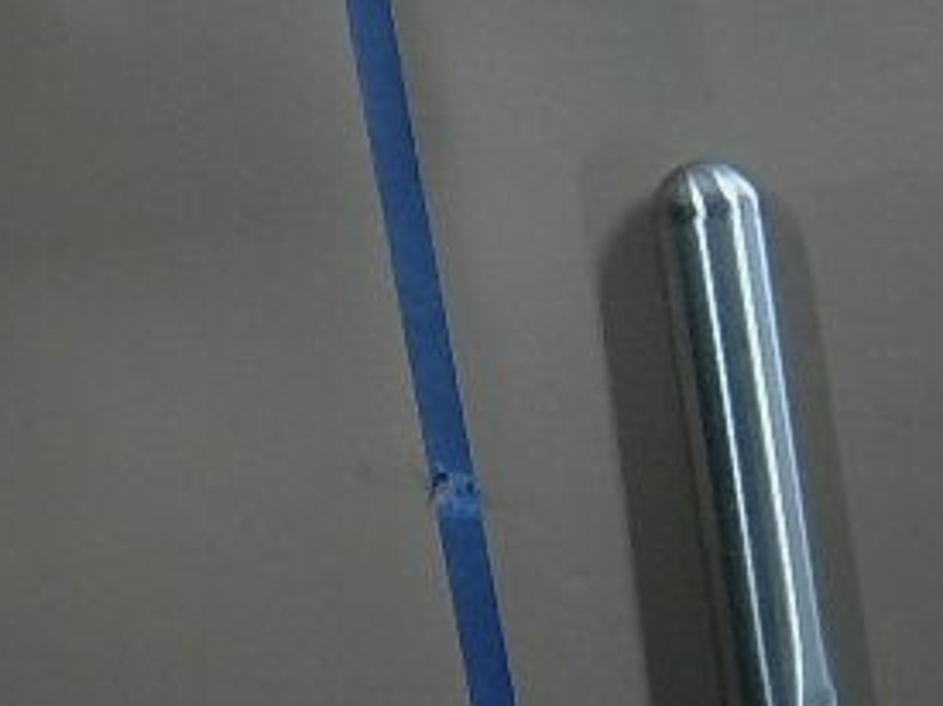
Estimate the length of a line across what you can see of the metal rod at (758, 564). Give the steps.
Real size: about 1.8 cm
Edges: (725, 570), (809, 556)
Apparent size = sqrt((809 - 725)^2 + (570 - 556)^2) = 85 px
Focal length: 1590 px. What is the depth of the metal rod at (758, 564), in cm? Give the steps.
Depth = focal length * real size / apparent size = 1590 * 1.8 / 85 = 33.7 cm
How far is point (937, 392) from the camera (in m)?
0.358
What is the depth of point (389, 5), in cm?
35.4
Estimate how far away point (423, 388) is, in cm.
35.4
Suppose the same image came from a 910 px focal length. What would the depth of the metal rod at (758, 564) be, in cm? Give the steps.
Depth = focal length * real size / apparent size = 910 * 1.8 / 85 = 19.3 cm
